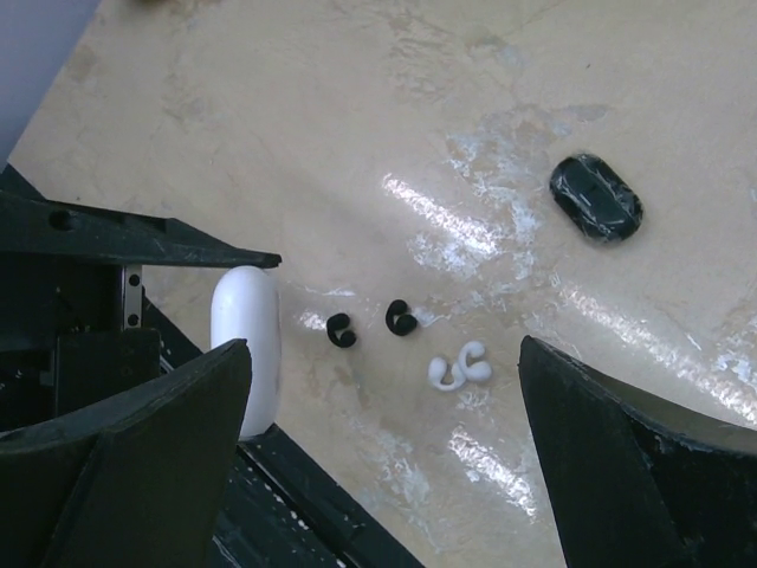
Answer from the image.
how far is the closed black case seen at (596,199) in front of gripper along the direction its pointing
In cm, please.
15.2
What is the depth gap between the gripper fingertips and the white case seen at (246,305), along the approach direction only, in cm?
2.7
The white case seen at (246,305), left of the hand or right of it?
left
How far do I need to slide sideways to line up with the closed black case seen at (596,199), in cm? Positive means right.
13.4
